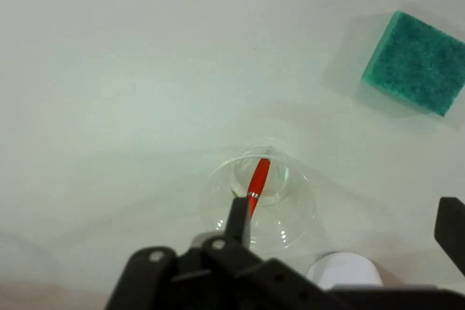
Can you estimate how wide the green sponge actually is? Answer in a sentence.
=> I'd estimate 8.3 cm.
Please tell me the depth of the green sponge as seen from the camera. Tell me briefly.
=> 29.4 cm from the camera.
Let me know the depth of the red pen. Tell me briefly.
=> Maybe 34.4 cm.
